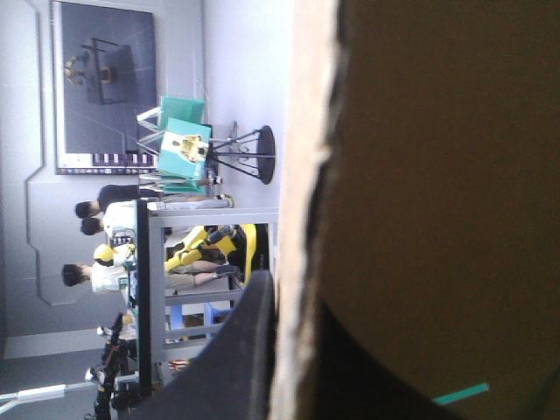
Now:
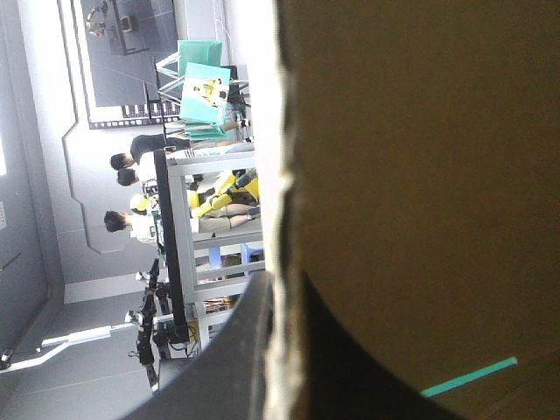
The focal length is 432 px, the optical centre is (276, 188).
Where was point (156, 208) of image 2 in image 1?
[130, 259]
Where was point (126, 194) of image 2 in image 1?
[88, 244]
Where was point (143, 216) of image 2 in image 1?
[106, 267]
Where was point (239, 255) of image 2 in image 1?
[201, 315]
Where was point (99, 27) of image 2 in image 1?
[78, 75]
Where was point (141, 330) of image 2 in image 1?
[101, 390]
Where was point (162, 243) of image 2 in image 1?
[133, 296]
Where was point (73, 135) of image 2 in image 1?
[37, 179]
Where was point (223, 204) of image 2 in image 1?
[193, 259]
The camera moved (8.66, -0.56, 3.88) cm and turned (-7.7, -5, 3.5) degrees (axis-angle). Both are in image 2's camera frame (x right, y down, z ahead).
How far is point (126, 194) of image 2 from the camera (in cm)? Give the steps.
In image 1: (88, 244)
Lens distortion: small
Corrected for the turn = (88, 244) rotated by (7.7, 5, -3.5) degrees = (135, 195)
Disparity in x = 135 − 126 = 9 px, too small to triangulate
Estimated depth ≈ 570.4 cm
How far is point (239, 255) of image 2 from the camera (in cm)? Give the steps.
In image 1: (201, 315)
Lens distortion: small
Corrected for the turn = (201, 315) rotated by (7.7, 5, -3.5) degrees = (247, 256)
Disparity in x = 247 − 239 = 8 px, too small to triangulate
Estimated depth ≈ 482.4 cm
